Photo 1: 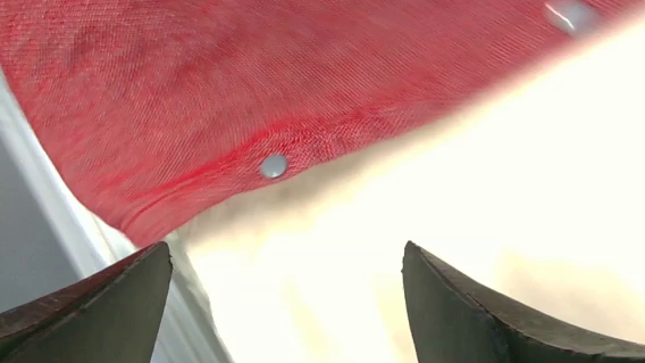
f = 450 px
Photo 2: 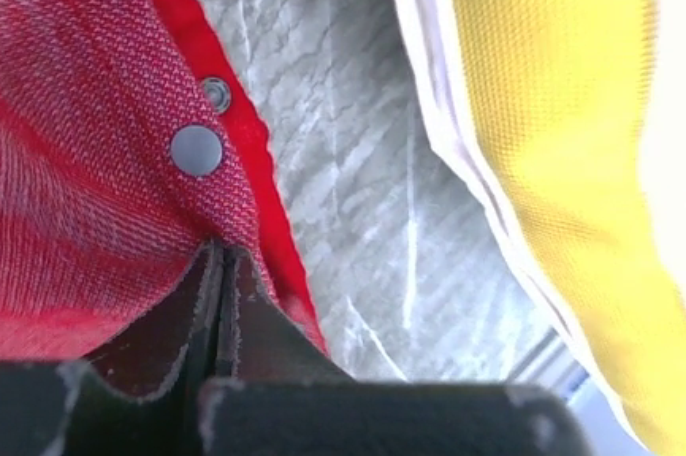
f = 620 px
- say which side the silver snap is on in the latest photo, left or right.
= left
